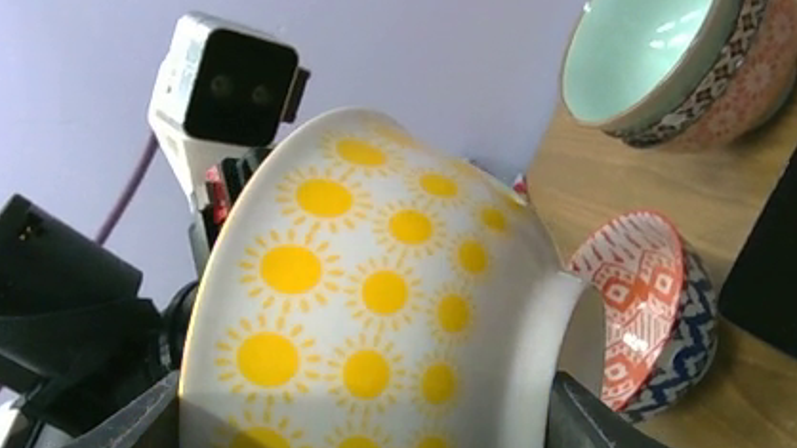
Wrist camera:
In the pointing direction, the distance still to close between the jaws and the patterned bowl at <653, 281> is 0.19 m.
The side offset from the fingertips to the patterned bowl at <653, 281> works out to 0.15 m to the right.
